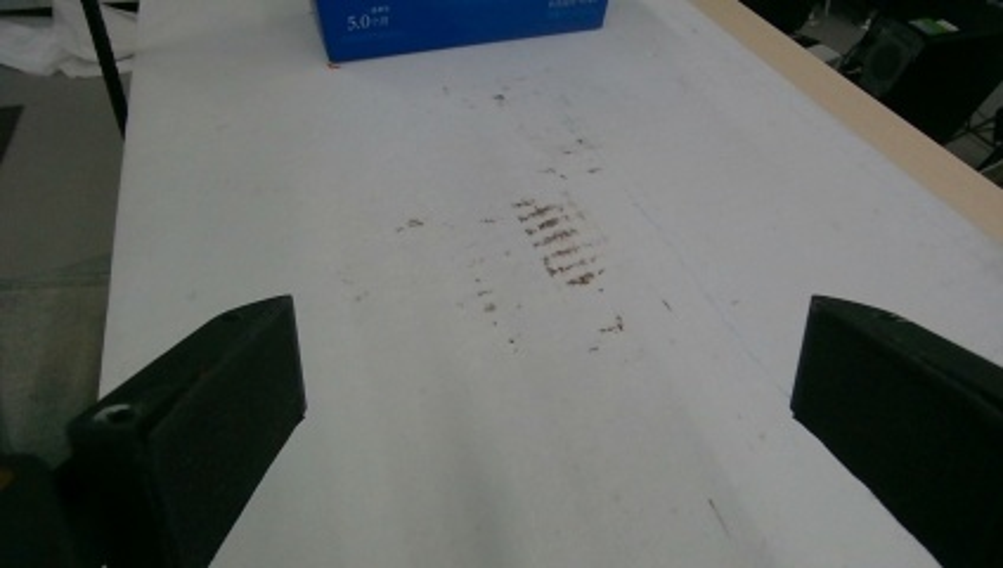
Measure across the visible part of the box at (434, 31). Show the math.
Actual size ≈ 21.9 cm
Endpoints: (320, 31), (576, 31)
Size in the image = 576 - 320 = 256 px
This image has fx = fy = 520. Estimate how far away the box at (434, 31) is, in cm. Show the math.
Depth = focal length · actual size / size in the image = 520 · 21.9 / 256 = 44.5 cm
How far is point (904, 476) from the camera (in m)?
0.074
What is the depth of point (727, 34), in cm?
47.7
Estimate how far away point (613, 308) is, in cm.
27.5
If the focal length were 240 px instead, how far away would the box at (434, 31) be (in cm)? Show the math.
Depth = focal length · actual size / size in the image = 240 · 21.9 / 256 = 20.5 cm
